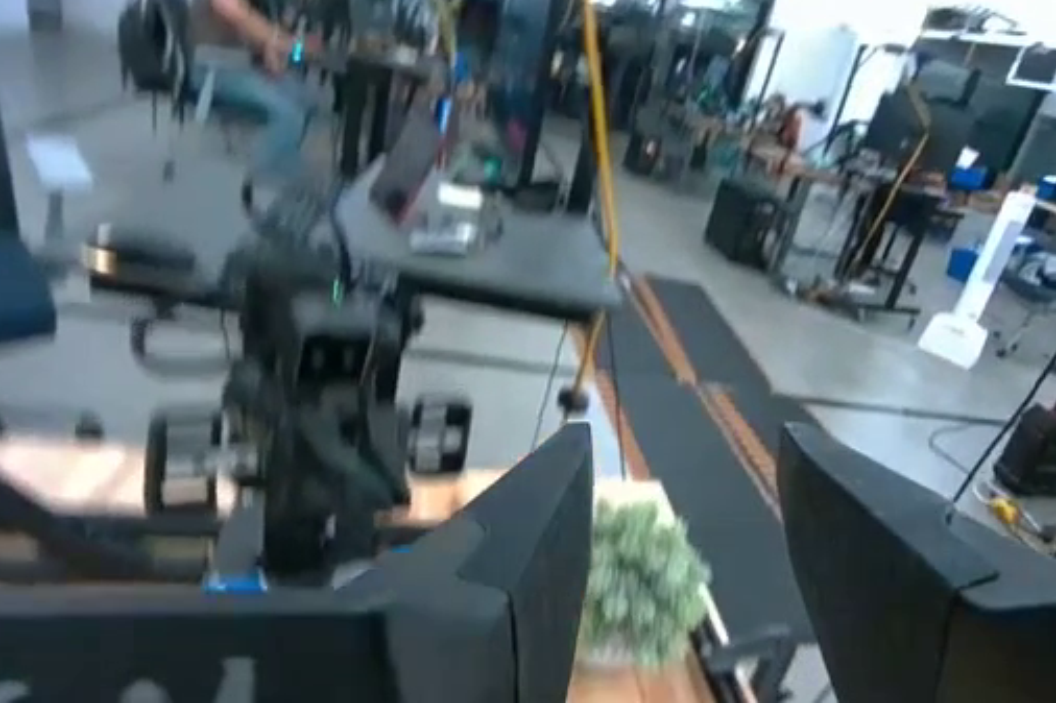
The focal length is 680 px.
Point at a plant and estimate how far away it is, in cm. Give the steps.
Position in the image: (645, 608)
Edges: (638, 663), (657, 508)
Span in the image = √((657 - 638)² + (663 - 508)²) = 156 px
Real span ≈ 12.3 cm
Distance = focal length × real span / span in the image = 680 × 12.3 / 156 = 53.6 cm
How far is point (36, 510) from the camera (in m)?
0.505
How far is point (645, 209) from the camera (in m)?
5.710
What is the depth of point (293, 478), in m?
0.379
